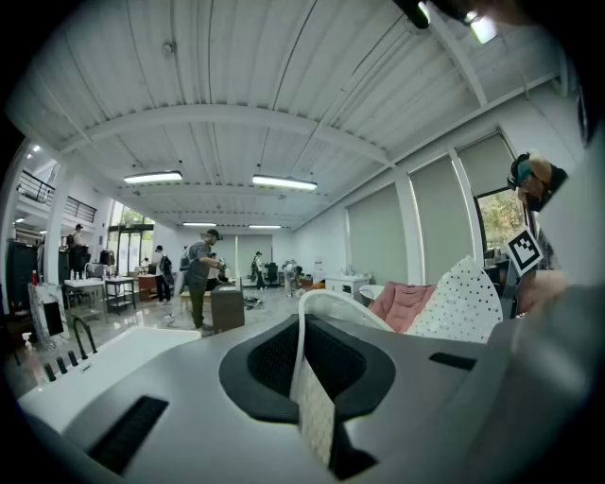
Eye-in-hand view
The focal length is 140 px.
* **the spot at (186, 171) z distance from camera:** 2260 millimeters
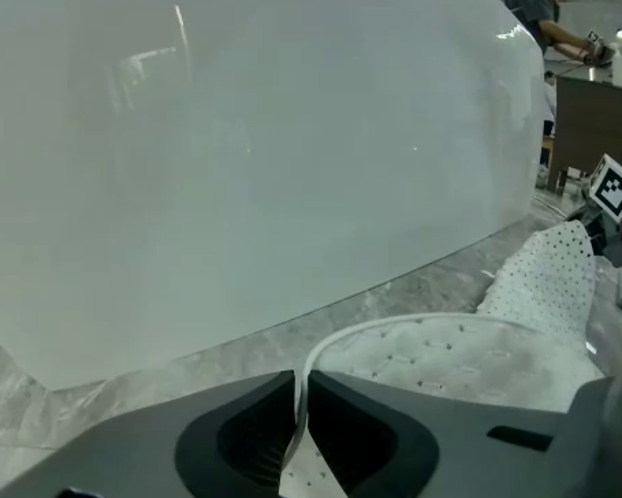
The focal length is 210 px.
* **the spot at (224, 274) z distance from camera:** 214 millimeters
